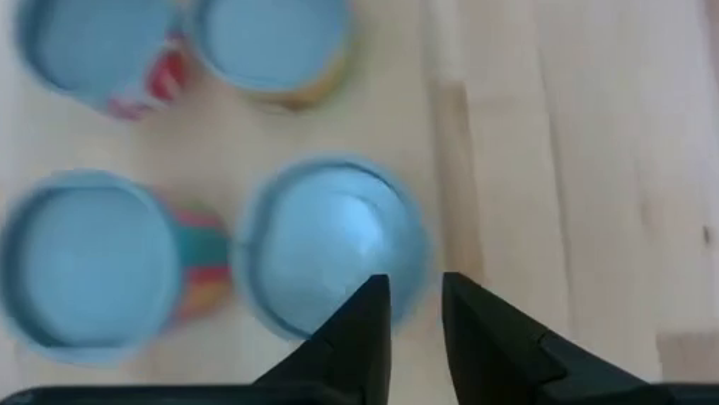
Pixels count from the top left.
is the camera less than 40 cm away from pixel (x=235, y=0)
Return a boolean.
true
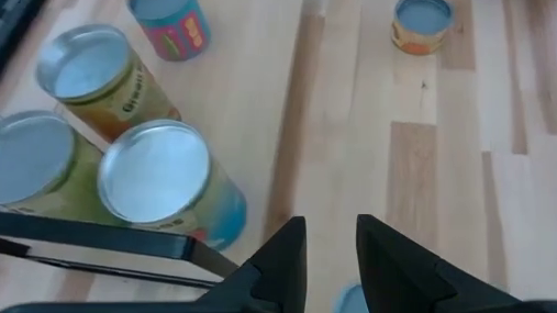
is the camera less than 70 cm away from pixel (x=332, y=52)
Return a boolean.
true
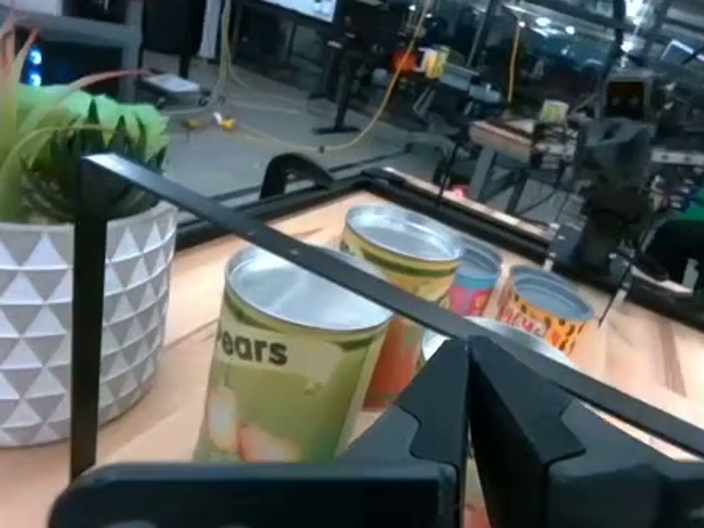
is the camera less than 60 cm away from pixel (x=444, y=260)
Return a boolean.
true
